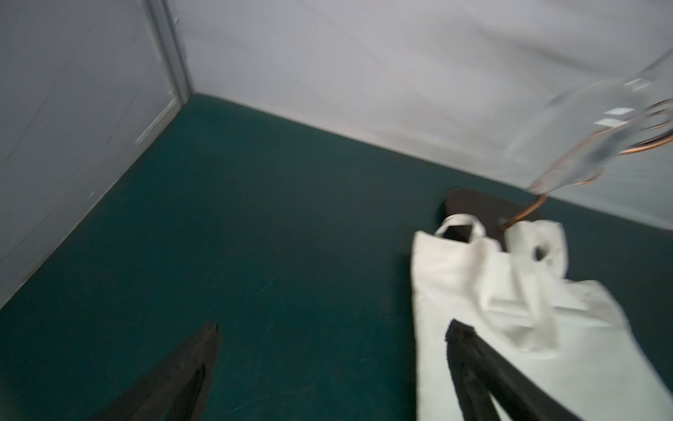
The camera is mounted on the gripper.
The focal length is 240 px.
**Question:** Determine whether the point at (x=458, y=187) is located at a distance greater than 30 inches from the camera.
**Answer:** No.

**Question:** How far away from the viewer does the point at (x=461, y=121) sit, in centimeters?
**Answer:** 44.3 centimeters.

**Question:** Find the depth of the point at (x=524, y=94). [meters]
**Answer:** 0.391 meters.

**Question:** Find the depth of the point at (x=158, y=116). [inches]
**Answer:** 17.6 inches.

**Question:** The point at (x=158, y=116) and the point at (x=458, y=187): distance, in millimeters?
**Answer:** 593 millimeters.

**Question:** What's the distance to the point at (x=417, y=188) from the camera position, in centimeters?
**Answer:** 44.3 centimeters.

